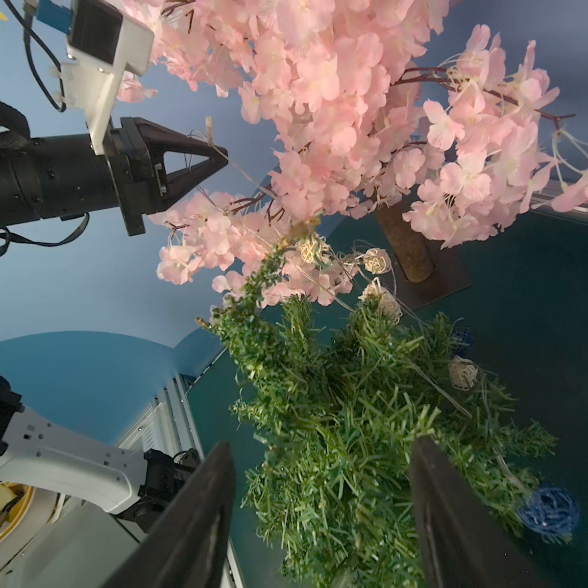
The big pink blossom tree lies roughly 27 cm from the fingertips.
